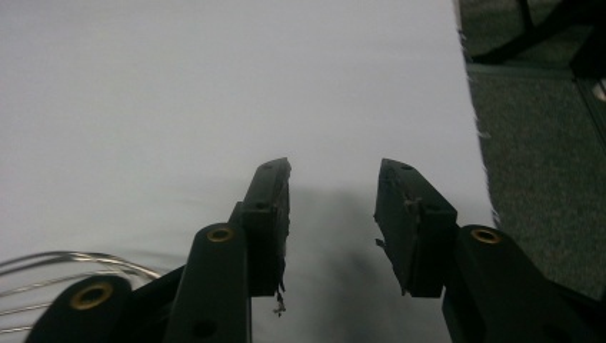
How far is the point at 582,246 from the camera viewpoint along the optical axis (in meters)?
0.71

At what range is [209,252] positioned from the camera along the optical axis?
6.6cm

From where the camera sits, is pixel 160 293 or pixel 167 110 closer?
pixel 160 293

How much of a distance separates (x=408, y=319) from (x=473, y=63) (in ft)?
3.98

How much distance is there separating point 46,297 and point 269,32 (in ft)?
0.65

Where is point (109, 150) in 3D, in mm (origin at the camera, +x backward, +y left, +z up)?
(-168, 105, 11)

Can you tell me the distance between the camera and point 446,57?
0.19 m

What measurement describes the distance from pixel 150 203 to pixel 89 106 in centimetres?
9.1

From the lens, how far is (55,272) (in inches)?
5.16

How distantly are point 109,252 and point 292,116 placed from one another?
11.0 centimetres

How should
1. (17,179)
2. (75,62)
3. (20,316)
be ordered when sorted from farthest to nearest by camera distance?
1. (75,62)
2. (17,179)
3. (20,316)

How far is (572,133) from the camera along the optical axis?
2.912 ft

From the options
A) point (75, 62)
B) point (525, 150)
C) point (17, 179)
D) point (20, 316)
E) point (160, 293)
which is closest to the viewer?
point (160, 293)

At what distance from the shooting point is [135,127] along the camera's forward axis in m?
0.18

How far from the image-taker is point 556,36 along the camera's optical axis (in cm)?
113.5

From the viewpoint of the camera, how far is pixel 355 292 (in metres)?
0.12

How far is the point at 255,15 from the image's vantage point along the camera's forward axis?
0.24m

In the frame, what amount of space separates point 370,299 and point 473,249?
62 millimetres

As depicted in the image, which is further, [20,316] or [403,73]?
[403,73]

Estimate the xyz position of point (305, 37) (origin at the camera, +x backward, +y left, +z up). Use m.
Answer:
(-0.214, -0.002, 0.092)

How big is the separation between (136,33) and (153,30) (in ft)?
0.04

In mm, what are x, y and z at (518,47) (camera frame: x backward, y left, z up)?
(-1020, -713, 407)

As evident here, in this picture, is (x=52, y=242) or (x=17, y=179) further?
(x=17, y=179)
